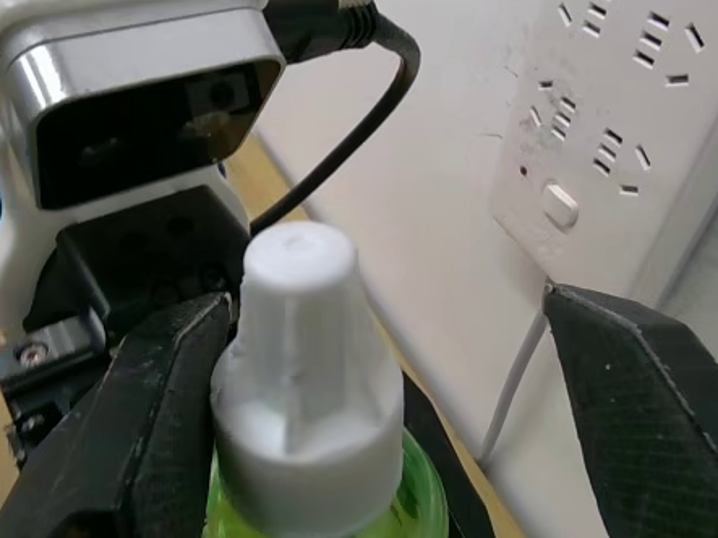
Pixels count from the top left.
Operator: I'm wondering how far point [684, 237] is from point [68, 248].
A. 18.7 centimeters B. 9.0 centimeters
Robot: A. 18.7 centimeters
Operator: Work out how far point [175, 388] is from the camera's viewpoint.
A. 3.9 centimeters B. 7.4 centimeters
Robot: B. 7.4 centimeters
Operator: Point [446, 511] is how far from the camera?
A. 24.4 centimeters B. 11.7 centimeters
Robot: B. 11.7 centimeters
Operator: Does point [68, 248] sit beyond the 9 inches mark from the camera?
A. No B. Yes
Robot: A. No
